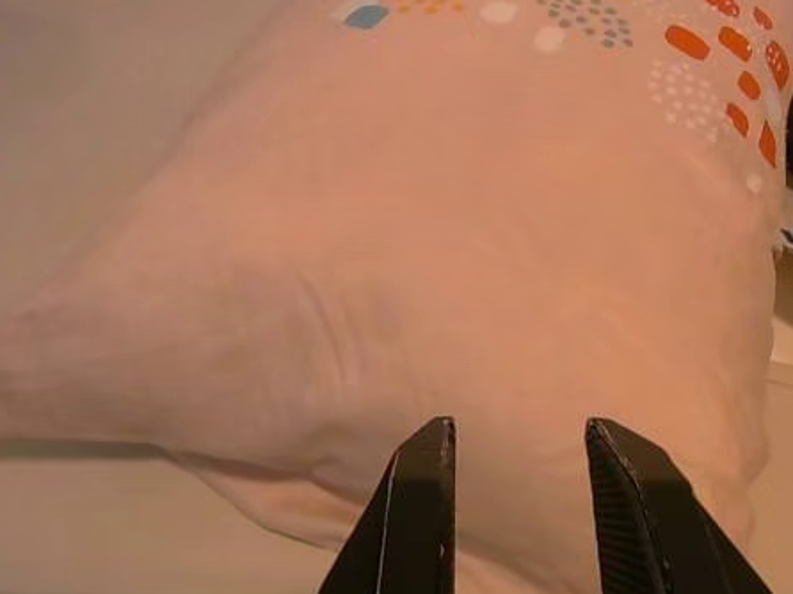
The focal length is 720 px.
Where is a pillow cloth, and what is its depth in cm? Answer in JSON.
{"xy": [475, 194], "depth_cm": 34.6}
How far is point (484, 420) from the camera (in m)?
0.31
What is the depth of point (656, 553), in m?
0.08
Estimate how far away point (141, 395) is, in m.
0.35
